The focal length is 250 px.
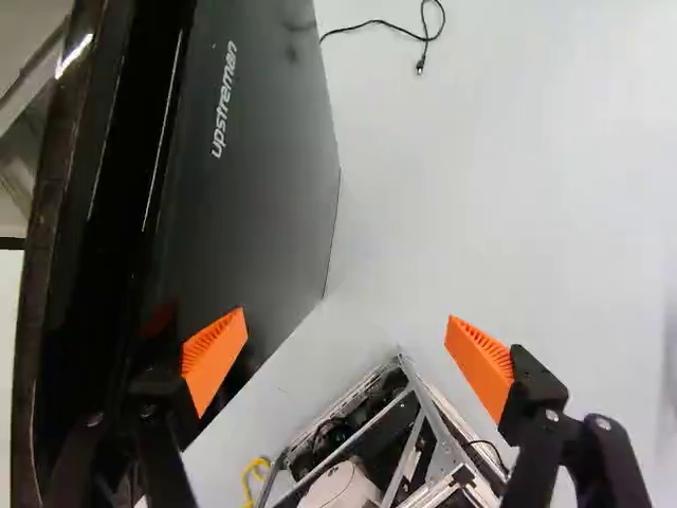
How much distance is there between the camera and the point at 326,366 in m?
0.89

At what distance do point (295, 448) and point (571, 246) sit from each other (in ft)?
3.88

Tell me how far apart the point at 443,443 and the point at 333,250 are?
64.3cm

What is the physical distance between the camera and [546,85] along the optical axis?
0.89 meters

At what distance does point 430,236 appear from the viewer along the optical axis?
89.9cm

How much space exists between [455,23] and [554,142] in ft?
1.84

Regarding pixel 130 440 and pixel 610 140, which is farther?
pixel 610 140

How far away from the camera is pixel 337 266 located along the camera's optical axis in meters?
0.89

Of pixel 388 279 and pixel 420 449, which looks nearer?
pixel 420 449

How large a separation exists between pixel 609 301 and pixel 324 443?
110.8 centimetres

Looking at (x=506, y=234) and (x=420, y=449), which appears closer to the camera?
(x=420, y=449)

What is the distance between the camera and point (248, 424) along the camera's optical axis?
0.89 m

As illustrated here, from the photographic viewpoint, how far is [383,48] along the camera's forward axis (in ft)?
2.97

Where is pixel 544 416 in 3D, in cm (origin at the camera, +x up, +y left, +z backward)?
(-6.3, -8.1, -10.5)

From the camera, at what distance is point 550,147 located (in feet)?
2.93

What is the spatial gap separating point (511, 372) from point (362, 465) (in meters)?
0.54

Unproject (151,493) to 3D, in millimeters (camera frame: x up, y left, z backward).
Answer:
(-70, 61, -75)

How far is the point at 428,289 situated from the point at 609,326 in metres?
0.67

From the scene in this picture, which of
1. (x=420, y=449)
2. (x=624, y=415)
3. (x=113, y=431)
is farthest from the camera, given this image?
(x=624, y=415)

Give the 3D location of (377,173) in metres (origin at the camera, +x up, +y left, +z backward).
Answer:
(0.336, -0.099, -0.910)

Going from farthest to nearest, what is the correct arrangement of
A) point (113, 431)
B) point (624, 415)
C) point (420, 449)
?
point (624, 415)
point (420, 449)
point (113, 431)

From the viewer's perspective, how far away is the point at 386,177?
2.983 ft

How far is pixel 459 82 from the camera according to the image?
899 millimetres
